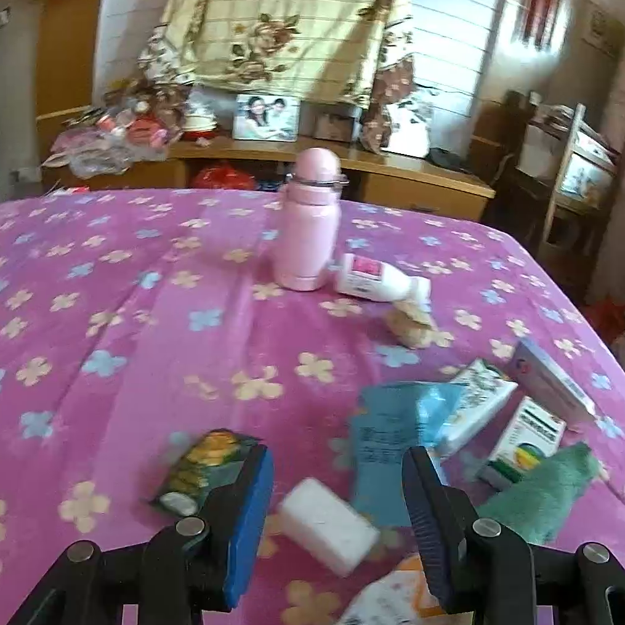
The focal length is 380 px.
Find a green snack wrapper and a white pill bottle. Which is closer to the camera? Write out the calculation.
Green snack wrapper: at (203, 467), depth ≈ 24.1 cm
White pill bottle: at (378, 281), depth ≈ 43.1 cm
Depths: 24.1 < 43.1
Closer to the camera: green snack wrapper
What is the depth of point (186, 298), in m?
0.41
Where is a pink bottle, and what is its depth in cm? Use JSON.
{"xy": [308, 235], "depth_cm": 40.3}
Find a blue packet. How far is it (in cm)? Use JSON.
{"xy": [391, 438], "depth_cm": 26.7}
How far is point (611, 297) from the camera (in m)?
1.42
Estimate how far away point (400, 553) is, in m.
0.24
